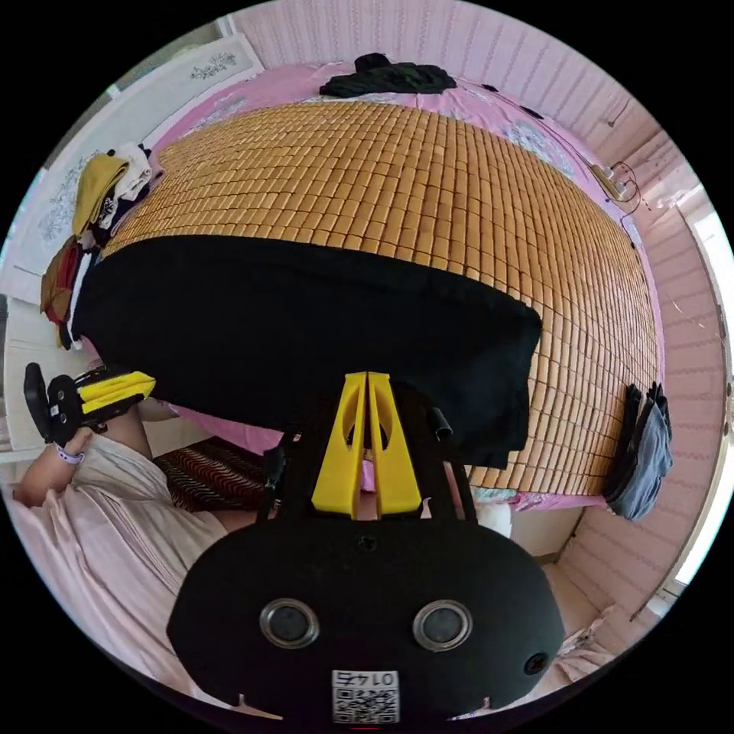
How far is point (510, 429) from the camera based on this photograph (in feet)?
0.867

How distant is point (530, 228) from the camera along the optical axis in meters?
0.301

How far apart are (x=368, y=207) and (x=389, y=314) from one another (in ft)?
0.688

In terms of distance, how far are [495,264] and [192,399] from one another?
0.543 metres

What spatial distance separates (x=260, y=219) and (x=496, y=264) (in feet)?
1.369

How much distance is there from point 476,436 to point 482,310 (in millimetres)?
175

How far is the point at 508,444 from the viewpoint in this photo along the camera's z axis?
0.266 metres

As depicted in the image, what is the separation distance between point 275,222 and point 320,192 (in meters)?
0.103

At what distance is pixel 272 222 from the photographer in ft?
0.971

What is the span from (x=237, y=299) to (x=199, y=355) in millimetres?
108

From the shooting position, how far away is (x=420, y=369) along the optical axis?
0.266 m

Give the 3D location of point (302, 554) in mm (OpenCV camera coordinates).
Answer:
(-16, 44, 40)

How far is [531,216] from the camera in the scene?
0.992 ft

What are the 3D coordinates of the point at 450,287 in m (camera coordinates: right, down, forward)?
(0.119, -0.125, 0.278)

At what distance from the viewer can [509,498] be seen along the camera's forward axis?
0.918 feet

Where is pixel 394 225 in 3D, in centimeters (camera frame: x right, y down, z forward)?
(4.3, -24.2, 29.7)

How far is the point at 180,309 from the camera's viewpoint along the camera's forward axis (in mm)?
275

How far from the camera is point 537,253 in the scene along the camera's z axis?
29.6 cm
